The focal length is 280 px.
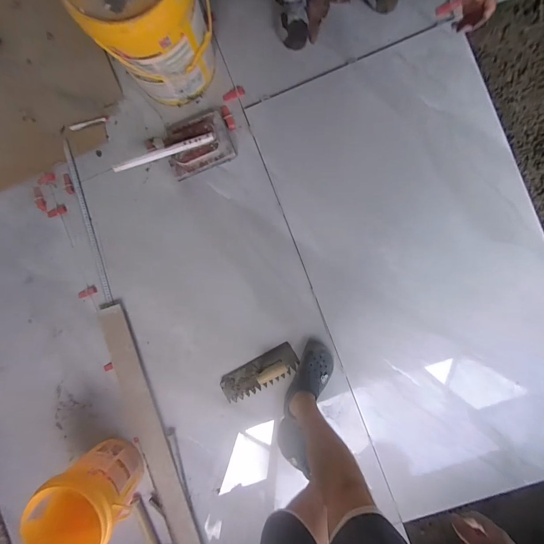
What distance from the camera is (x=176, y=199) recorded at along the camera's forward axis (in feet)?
3.30

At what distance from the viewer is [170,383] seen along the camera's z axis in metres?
1.02

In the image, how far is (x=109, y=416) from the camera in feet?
3.35

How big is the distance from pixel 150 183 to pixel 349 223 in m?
0.70

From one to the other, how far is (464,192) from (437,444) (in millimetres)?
880

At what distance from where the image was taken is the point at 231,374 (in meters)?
0.99

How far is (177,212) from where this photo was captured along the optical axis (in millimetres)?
1013

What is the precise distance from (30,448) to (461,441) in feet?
5.40

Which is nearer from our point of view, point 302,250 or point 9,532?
point 302,250

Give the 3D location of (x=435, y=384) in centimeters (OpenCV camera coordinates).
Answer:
(57.5, 39.8, 100.3)

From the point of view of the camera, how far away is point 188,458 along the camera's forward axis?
3.287 feet

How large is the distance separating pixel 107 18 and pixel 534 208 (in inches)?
52.28

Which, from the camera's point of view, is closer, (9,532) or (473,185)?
(473,185)

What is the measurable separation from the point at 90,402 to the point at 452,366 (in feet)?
4.25

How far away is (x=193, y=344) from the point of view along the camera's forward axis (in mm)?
1034

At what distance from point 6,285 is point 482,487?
1831mm

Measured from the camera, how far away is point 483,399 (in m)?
0.96

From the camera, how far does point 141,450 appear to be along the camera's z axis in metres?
1.00

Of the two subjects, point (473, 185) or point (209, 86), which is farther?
point (209, 86)

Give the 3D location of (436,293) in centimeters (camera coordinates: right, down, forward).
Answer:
(58.8, 7.6, 101.4)

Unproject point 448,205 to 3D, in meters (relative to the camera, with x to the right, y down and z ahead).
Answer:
(0.574, -0.216, 0.926)
